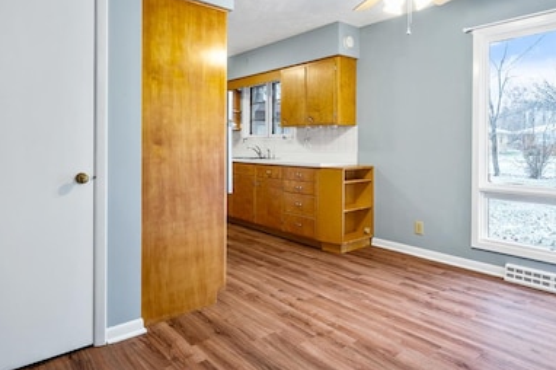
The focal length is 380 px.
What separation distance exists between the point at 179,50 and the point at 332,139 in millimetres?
2814

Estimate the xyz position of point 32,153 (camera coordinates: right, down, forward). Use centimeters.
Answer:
(-122, -16, 186)

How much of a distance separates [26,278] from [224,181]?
4.17 feet

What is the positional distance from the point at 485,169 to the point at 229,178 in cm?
231

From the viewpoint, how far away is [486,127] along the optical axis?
11.3 ft

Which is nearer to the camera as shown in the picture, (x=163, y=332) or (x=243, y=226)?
(x=163, y=332)

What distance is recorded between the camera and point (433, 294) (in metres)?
3.02

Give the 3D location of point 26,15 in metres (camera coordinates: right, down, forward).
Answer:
(-1.23, -0.83, 1.77)

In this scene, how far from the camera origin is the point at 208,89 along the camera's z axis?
8.35 ft

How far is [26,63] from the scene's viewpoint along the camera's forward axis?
1.80 meters

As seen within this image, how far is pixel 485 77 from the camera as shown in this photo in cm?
341

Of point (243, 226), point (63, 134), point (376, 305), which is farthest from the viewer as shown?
point (243, 226)

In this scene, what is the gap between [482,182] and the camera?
3500mm

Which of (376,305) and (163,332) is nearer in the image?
(163,332)

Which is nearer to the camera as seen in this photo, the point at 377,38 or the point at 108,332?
the point at 108,332

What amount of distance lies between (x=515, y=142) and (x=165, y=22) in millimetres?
2983

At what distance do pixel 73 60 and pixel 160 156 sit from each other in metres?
0.73

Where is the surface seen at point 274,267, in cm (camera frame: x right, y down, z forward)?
(-4, 74, 364)

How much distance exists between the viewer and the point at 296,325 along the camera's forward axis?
2510 millimetres

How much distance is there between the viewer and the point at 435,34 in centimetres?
367

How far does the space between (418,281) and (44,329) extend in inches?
105

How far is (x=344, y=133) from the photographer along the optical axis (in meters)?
4.71

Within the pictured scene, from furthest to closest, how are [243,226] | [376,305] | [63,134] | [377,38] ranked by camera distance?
[243,226] > [377,38] > [376,305] > [63,134]
